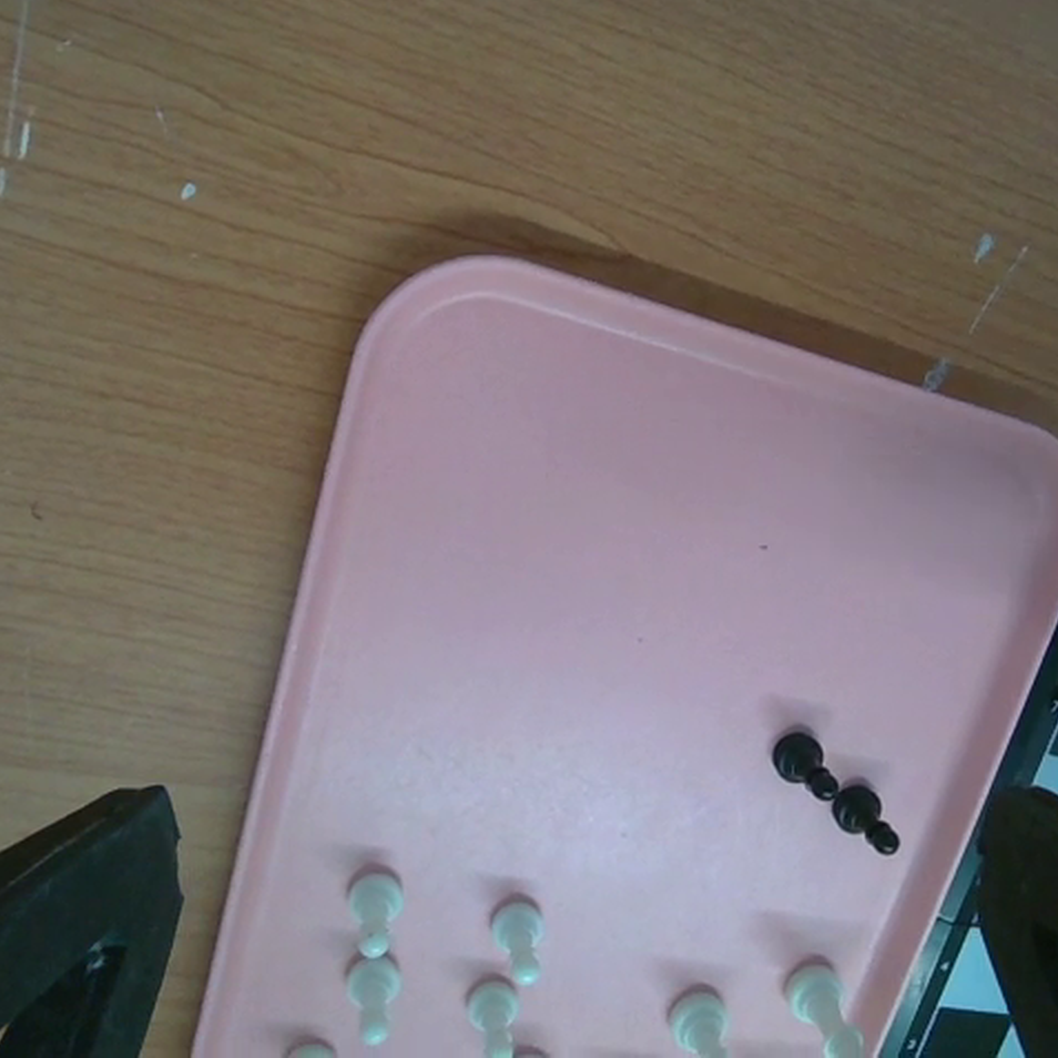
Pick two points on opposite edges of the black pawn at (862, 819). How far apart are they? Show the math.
Real size ~ 2.2 cm
Edges: (847, 789), (879, 852)
Size in pixels = sqrt((879 - 847)**2 + (852 - 789)**2) = 71 px
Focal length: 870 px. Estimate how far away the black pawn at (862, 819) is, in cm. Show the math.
Depth = focal length * real size / size in pixels = 870 * 2.2 / 71 = 27.0 cm
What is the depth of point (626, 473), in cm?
24.0
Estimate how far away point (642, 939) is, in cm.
27.8
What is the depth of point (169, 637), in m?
0.228
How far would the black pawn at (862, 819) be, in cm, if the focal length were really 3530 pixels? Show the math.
Depth = focal length * real size / size in pixels = 3530 * 2.2 / 71 = 109.4 cm
